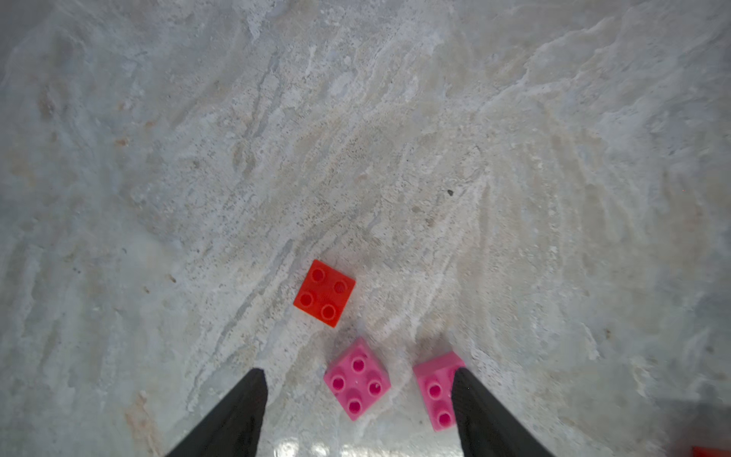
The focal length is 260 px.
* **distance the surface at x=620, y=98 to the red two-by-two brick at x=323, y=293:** 0.261 meters.
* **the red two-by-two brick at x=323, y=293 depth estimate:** 0.166 meters.
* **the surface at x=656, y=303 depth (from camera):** 0.178 meters.
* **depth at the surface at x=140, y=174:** 0.199 meters.
